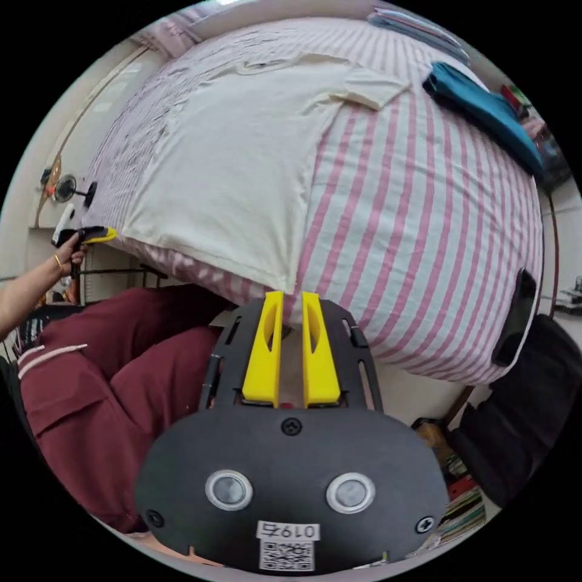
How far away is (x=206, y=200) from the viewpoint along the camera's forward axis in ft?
0.872

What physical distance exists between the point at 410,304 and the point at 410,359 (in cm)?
11.0

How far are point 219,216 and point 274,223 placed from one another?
0.108 m

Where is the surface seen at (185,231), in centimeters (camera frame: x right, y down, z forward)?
(-20.9, -12.2, 27.5)

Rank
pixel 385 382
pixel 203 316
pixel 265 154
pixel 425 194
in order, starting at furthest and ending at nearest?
1. pixel 385 382
2. pixel 203 316
3. pixel 265 154
4. pixel 425 194

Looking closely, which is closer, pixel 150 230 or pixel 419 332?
pixel 419 332

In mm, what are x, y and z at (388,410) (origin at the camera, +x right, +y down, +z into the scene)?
(665, 807, 908)

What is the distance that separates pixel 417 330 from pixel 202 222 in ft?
1.329

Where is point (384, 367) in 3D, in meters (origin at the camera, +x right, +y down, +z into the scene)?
(0.545, 0.431, 0.869)

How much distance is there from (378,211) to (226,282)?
262mm

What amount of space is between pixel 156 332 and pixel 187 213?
0.323 m

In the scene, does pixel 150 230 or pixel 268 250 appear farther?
pixel 150 230

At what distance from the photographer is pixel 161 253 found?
308mm

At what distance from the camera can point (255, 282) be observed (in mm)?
253

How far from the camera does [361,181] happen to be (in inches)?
8.28

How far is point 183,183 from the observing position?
0.911 ft

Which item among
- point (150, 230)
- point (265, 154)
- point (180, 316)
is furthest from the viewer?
point (180, 316)

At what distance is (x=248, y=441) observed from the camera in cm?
4.0

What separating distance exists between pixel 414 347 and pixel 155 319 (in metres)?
0.591

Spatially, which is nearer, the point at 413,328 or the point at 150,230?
the point at 413,328

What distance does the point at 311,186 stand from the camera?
228 mm

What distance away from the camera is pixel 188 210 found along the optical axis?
0.904 feet

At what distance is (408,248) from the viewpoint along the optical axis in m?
0.202
